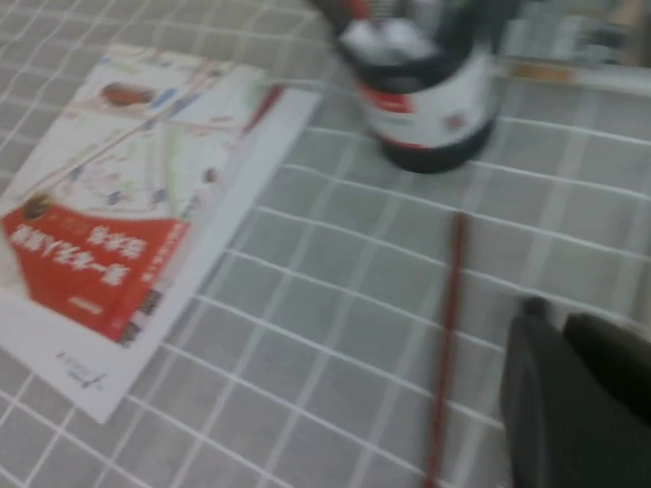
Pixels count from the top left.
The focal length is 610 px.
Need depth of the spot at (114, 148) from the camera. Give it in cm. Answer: The spot at (114, 148) appears at a camera distance of 51.9 centimeters.
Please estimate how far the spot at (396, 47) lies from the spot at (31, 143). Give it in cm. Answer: The straight-line distance between the spot at (396, 47) and the spot at (31, 143) is 37.8 centimeters.
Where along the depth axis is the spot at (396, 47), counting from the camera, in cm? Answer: The z-distance from the camera to the spot at (396, 47) is 32.9 centimeters.
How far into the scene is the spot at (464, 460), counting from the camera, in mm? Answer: The spot at (464, 460) sits 321 millimeters from the camera.
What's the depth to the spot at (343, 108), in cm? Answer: Looking through the camera, the spot at (343, 108) is about 46.8 centimeters away.
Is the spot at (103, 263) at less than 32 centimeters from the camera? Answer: No
